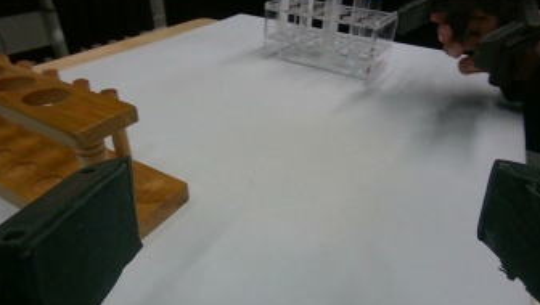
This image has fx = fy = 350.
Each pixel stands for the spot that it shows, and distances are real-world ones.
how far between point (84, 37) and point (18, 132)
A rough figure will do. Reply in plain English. From point (84, 37) to point (18, 132) it is 232 cm.
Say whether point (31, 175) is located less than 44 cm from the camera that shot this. yep
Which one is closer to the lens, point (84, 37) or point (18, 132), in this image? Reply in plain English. Between point (84, 37) and point (18, 132), the one that comes first in depth is point (18, 132).
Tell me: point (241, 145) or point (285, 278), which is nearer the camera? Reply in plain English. Between point (241, 145) and point (285, 278), the one that comes first in depth is point (285, 278).
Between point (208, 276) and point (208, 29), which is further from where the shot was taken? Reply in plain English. Checking point (208, 29) against point (208, 276), the farther from the camera turns out to be point (208, 29).
